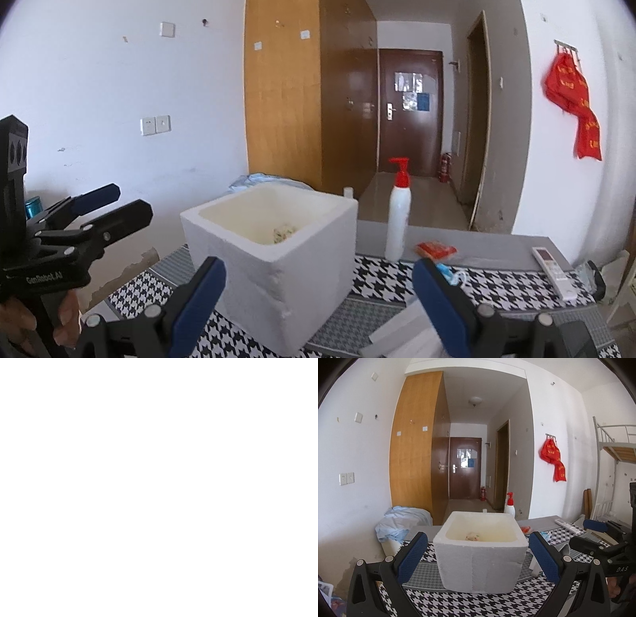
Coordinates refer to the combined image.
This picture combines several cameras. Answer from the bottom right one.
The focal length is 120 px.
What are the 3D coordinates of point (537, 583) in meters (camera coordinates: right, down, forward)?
(0.167, 0.244, 0.249)

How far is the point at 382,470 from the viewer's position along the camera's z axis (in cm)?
106.9

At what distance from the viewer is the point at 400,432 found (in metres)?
1.15

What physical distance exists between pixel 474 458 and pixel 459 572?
12.709ft

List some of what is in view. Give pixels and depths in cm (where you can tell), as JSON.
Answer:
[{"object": "houndstooth tablecloth", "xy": [469, 603]}, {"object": "white foam box", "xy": [481, 561], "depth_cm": 20.6}]

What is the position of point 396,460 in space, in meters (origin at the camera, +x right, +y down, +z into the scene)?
(-1.008, -0.441, 1.231)

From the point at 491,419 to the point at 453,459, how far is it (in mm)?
1753

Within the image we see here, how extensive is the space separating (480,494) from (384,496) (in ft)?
10.19

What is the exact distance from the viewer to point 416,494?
1.38 metres

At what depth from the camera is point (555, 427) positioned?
1340mm

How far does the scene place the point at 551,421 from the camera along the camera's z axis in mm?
1309

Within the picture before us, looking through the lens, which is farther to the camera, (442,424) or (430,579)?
(442,424)

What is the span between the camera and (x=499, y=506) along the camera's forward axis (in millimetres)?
3078

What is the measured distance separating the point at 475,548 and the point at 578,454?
2339 mm

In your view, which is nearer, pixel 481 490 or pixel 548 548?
pixel 548 548

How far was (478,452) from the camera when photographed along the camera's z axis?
3.81 meters

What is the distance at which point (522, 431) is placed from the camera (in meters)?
1.60

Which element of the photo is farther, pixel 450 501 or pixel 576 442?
pixel 450 501
